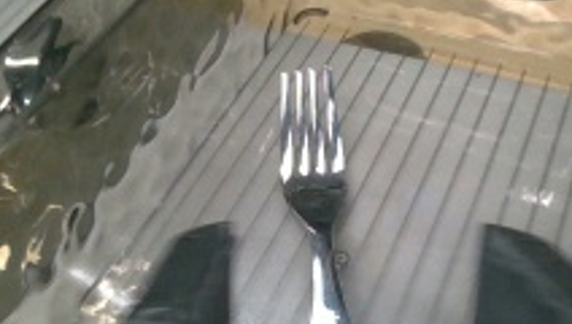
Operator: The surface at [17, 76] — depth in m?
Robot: Roughly 0.174 m.
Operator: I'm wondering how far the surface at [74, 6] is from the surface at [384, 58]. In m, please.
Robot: Roughly 0.134 m.
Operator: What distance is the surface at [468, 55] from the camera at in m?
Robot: Roughly 0.256 m.
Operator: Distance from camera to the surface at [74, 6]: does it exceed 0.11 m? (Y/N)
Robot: Y.
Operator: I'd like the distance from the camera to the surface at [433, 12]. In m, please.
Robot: Roughly 0.257 m.
